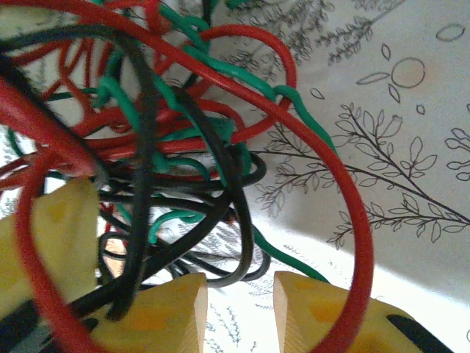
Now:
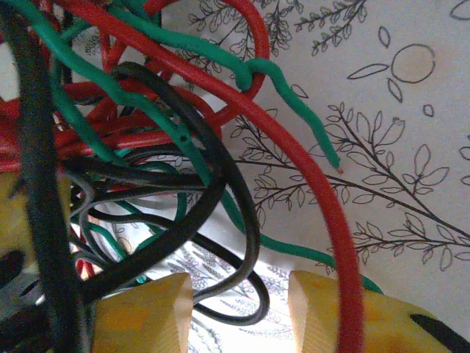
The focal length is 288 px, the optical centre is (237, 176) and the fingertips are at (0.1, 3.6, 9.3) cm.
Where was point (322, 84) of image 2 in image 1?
[335, 88]
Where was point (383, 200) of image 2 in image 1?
[384, 183]
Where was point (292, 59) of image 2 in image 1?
[312, 67]
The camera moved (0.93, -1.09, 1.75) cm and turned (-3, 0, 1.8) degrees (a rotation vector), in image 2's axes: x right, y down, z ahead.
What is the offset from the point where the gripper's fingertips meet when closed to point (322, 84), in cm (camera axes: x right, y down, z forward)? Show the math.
Match in image 1: (335, 88)
Lens distortion: small
Corrected for the turn = (335, 88) rotated by (3, 0, -1.8) degrees = (334, 68)
Disparity in y = 68 − 84 = -16 px
Pixels from centre = 68 − 176 = -108 px
Depth = (focal length × move down − pixels from centre × move ahead) ÷ disparity = (288 × (-1.09) − (-108) × 1.75) ÷ (-16) = (-313.92 − (-189)) ÷ (-16) = -124.92 ÷ (-16) = 7.8 cm
Right of the camera = (x − centre x) × depth ÷ focal length = (322 − 237) × 7.8 ÷ 288 = 2.3 cm
Down from the camera = (y − centre y) × depth ÷ focal length = (84 − 176) × 7.8 ÷ 288 = -2.5 cm
Offset = (right, down, depth) − fingertips = (2.3, -2.5, 7.8) − (0.1, 3.6, 9.3) = (2.2, -6.1, -1.5) cm
Between the fingers? no
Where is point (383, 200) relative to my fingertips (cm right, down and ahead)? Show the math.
Match in image 1: (384, 183)
Lens distortion: small
Corrected for the turn = (384, 183) rotated by (3, 0, -1.8) degrees = (384, 163)
Disparity in y = 163 − 200 = -37 px
Pixels from centre = 163 − 176 = -13 px
Depth = (focal length × move down − pixels from centre × move ahead) ÷ disparity = (288 × (-1.09) − (-13) × 1.75) ÷ (-37) = (-313.92 − (-22.75)) ÷ (-37) = -291.17 ÷ (-37) = 7.9 cm
Right of the camera = (x − centre x) × depth ÷ focal length = (383 − 237) × 7.9 ÷ 288 = 4.0 cm
Down from the camera = (y − centre y) × depth ÷ focal length = (200 − 176) × 7.9 ÷ 288 = 0.7 cm
Offset = (right, down, depth) − fingertips = (4.0, 0.7, 7.9) − (0.1, 3.6, 9.3) = (3.9, -2.9, -1.4) cm
Between the fingers? no
